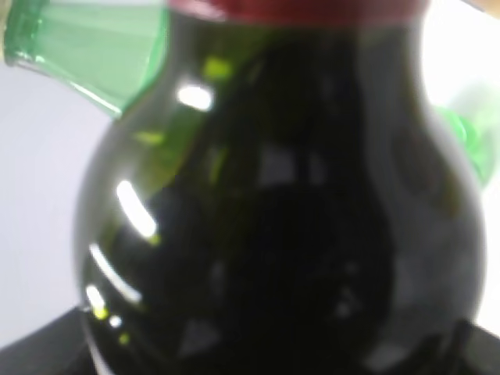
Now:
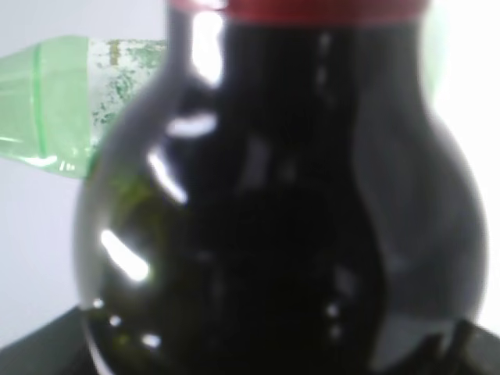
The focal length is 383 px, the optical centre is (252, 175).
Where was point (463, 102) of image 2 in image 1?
out of view
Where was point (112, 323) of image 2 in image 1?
on the gripper
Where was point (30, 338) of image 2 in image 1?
on the gripper
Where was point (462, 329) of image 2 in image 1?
on the gripper
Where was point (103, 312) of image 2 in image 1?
on the gripper
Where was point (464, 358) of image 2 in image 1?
on the gripper
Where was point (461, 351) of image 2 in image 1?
on the gripper
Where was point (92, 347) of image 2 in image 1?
on the gripper
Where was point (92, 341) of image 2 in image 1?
on the gripper
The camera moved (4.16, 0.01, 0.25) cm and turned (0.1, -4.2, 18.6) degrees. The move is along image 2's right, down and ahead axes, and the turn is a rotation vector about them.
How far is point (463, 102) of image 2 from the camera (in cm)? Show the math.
In image 1: out of view, so can't triangulate
Estimated depth ~ 16.8 cm
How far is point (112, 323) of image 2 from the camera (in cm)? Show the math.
In image 1: it moves with the camera, so can't triangulate
Estimated depth ~ 7.9 cm
